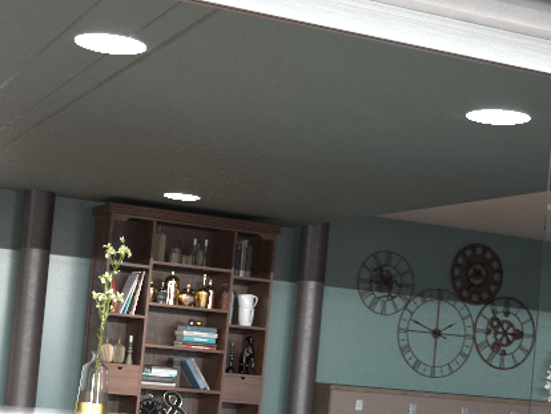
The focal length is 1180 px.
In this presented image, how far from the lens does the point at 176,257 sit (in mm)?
8680

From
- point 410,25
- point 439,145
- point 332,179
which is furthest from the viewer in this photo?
point 332,179

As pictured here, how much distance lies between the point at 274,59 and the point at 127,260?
4930 mm

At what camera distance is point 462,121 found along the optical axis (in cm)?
488

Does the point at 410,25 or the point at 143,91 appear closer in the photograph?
the point at 410,25

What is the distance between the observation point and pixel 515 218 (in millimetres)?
9213

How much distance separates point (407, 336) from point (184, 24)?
21.1ft

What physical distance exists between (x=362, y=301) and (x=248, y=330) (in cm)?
113

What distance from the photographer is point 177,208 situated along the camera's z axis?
28.9 feet

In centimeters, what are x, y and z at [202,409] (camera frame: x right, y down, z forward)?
(-55, 154, 887)

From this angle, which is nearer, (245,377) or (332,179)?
(332,179)

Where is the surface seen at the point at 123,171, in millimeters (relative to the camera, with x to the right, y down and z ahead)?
(-918, -214, 7118)

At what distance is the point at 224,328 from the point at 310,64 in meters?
4.78

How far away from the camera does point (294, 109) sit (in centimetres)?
492

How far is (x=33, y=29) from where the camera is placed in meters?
4.00

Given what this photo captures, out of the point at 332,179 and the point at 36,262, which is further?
the point at 36,262

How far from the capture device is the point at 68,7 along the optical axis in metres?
3.69

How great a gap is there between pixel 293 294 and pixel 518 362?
224 centimetres

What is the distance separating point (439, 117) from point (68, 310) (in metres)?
4.58

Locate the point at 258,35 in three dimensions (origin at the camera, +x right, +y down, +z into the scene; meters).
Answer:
(-0.05, -0.54, 3.83)

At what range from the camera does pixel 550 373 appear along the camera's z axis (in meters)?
3.34

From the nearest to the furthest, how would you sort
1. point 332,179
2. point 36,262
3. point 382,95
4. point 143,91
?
1. point 382,95
2. point 143,91
3. point 332,179
4. point 36,262

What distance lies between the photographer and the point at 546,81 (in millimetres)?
4111
